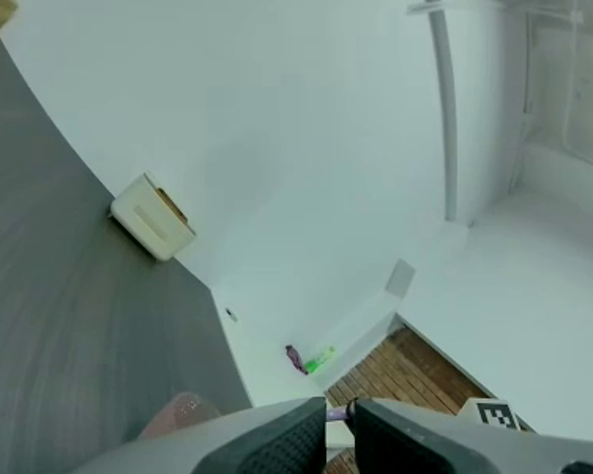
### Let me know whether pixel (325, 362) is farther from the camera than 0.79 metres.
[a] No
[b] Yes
b

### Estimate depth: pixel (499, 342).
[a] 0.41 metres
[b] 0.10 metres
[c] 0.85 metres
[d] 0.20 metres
c

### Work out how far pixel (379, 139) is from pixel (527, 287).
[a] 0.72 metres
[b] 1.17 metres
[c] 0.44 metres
b

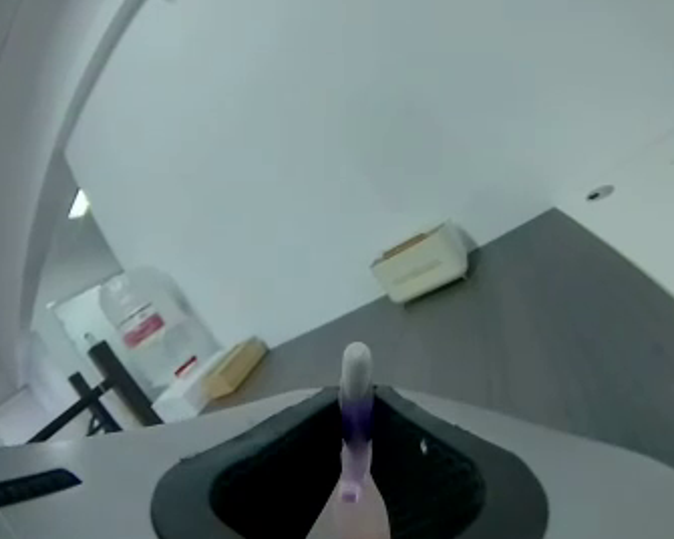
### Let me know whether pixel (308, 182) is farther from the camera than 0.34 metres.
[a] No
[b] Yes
b

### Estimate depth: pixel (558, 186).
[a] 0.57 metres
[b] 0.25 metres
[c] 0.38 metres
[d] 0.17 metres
a

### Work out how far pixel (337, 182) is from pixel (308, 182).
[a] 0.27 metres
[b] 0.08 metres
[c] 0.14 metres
b

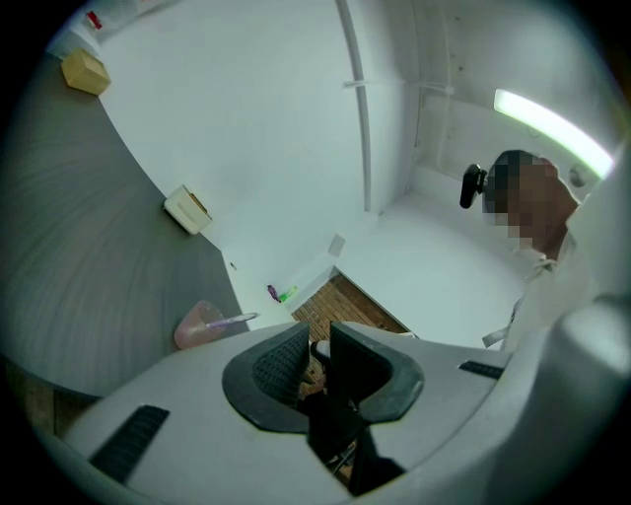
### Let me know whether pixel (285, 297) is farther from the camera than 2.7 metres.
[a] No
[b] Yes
a

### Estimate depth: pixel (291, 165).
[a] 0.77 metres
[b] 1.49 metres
a

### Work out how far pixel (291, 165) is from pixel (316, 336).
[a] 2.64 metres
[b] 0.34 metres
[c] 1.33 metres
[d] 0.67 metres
c

